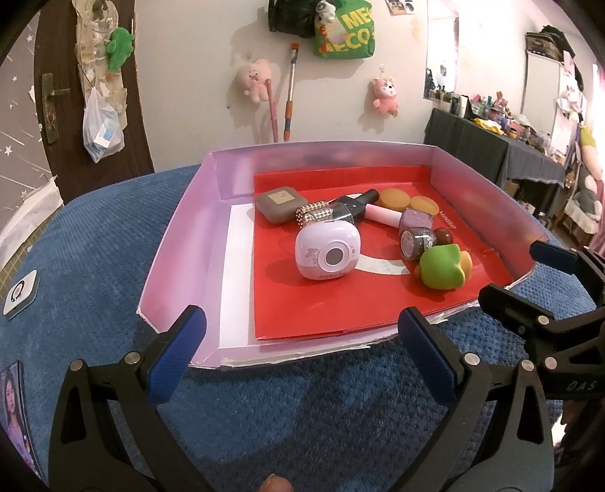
Seen from the camera, which is farther off, the spot at x=297, y=92 or the spot at x=298, y=372?
1: the spot at x=297, y=92
2: the spot at x=298, y=372
Answer:
1
Depth comparison between the spot at x=299, y=415 and the spot at x=115, y=143: which is farther?
1: the spot at x=115, y=143
2: the spot at x=299, y=415
Answer:
1
Need depth of the spot at x=394, y=310 from the camera.
1: 101 mm
2: 425 mm
3: 263 mm
4: 163 mm
Answer:
4
For this image, determine the depth of the spot at x=488, y=294.
1: 101 mm
2: 394 mm
3: 199 mm
4: 780 mm
Answer:
1
What distance separates the spot at x=298, y=400 from the camera?
1: 117 mm
2: 212 mm
Answer:
1
Measure the straight-line distance from the spot at x=297, y=92 to the spot at x=299, y=415.
1: 1352 mm
2: 762 mm
Answer:
1
